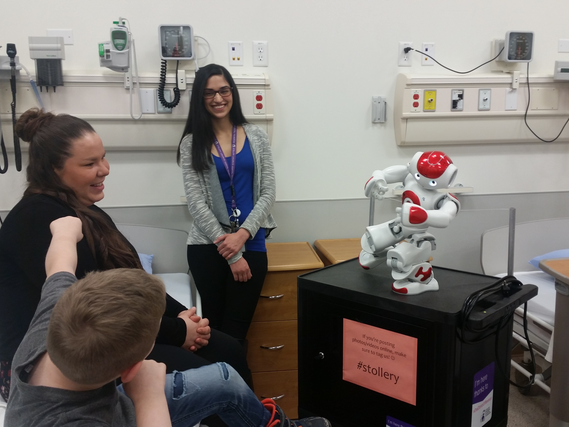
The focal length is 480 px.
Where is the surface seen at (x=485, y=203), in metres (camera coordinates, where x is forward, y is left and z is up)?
(2.65, -1.13, 0.05)

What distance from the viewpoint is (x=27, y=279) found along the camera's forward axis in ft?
4.03

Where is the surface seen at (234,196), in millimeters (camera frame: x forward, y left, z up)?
(2118, 221, 75)

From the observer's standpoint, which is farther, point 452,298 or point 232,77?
point 232,77

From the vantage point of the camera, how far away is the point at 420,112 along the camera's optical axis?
243cm

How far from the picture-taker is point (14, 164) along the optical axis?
2.33 meters

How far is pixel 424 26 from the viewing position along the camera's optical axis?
8.05 feet

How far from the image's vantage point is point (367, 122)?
2520 millimetres

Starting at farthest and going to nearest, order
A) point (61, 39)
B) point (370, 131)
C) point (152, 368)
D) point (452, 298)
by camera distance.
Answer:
point (370, 131), point (61, 39), point (452, 298), point (152, 368)

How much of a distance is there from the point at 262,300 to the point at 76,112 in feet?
4.00

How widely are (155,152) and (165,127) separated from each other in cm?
15

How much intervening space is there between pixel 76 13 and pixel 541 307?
2452 millimetres

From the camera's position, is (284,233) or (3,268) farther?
(284,233)

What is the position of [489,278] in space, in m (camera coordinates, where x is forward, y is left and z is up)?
(1.35, -0.59, -0.18)

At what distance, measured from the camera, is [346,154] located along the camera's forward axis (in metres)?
2.54

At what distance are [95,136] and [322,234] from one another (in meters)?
1.50

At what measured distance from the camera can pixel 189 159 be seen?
2.09 m

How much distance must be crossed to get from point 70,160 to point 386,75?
173cm

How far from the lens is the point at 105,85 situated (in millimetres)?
2245

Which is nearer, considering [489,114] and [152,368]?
[152,368]

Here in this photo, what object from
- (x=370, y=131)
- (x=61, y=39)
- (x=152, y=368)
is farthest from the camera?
(x=370, y=131)

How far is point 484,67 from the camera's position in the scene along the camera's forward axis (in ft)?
8.23

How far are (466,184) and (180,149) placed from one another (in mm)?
1546
